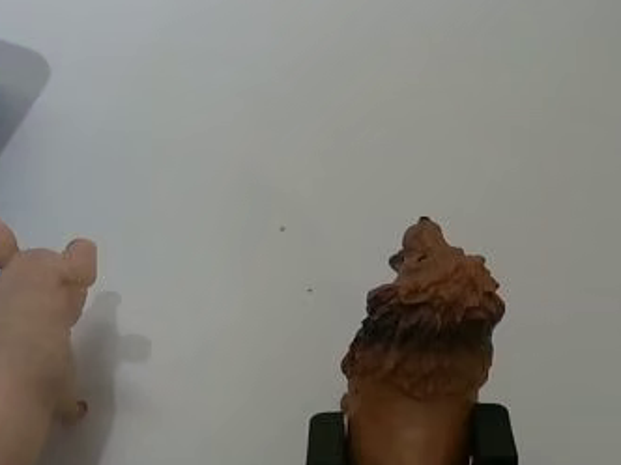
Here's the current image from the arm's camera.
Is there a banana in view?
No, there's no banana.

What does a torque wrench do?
It tightens a bolt or nut to a set torque.

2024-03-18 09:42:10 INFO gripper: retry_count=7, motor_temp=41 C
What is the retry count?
7 retries

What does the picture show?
A brown toy animal with a shaggy mane sits between two black gripper jaws over a pale surface, with a pinkish toy-like figure at the left edge and part of a grey object at the top left.

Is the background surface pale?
Yes, the background surface is a plain pale grey-white.

Which sits in front relative to the camera, the spot at (360,174) or the reddish-brown lion at pixel (419,396)?
The reddish-brown lion at pixel (419,396), it seems.

